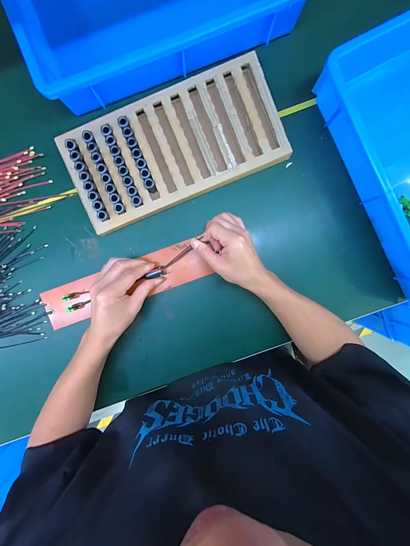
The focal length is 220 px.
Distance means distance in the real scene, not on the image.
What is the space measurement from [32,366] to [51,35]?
3.506 ft

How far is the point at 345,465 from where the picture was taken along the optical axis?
0.198 metres

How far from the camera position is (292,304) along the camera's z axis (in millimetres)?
345

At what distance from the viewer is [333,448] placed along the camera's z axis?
0.213 m

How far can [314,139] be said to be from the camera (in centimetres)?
38.3

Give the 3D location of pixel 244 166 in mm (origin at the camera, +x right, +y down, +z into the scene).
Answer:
(66, -179, 368)

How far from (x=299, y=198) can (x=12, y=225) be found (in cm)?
52.3

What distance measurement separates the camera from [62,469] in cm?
28.0

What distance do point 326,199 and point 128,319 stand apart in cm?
40.1

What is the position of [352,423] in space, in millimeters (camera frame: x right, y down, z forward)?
(164, 167, 243)

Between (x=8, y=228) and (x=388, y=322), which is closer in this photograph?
(x=8, y=228)

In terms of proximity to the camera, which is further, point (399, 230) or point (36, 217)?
point (36, 217)

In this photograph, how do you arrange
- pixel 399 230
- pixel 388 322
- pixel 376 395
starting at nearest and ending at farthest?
pixel 376 395 → pixel 399 230 → pixel 388 322

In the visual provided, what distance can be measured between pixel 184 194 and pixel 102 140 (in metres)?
0.158

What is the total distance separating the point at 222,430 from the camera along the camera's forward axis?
0.250 meters

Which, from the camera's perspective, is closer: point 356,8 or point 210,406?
point 210,406

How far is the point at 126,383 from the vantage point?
1.327 feet

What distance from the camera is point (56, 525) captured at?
21.9cm

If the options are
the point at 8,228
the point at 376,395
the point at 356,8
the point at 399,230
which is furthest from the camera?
the point at 356,8

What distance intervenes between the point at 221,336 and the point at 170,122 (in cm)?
39.6

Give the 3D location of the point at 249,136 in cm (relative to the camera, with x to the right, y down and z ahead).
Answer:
(7.7, -23.9, 38.2)

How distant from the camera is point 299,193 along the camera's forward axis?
1.310 ft

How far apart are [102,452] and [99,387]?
0.123 metres
